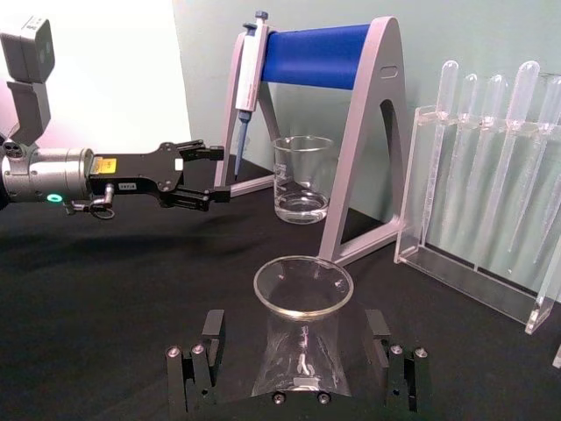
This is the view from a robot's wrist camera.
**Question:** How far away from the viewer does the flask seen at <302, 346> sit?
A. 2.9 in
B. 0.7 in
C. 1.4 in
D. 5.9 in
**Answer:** D

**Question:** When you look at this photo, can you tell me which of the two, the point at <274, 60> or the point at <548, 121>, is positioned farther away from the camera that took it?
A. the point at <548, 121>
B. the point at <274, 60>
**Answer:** B

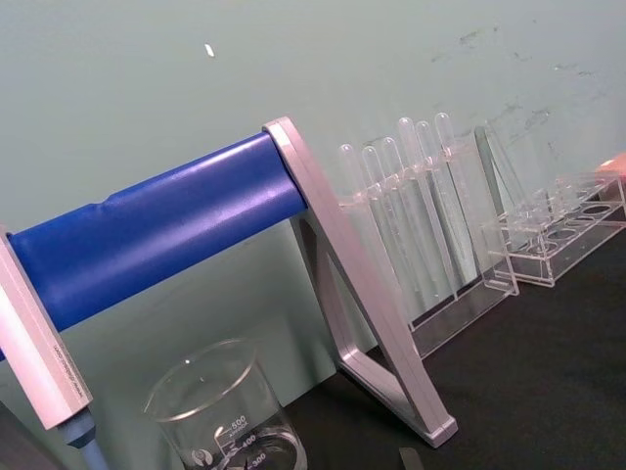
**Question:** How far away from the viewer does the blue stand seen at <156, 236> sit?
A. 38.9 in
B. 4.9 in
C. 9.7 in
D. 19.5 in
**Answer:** C

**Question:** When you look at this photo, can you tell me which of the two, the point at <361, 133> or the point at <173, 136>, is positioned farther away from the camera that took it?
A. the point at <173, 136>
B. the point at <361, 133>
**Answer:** B

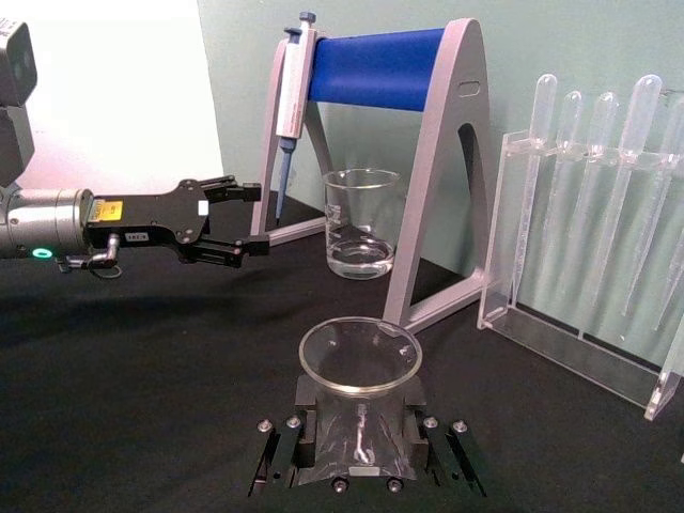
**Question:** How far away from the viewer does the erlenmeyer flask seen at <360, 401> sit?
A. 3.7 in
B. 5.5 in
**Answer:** B

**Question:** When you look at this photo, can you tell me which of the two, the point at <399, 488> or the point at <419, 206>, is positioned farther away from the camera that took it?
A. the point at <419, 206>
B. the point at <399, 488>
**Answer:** A

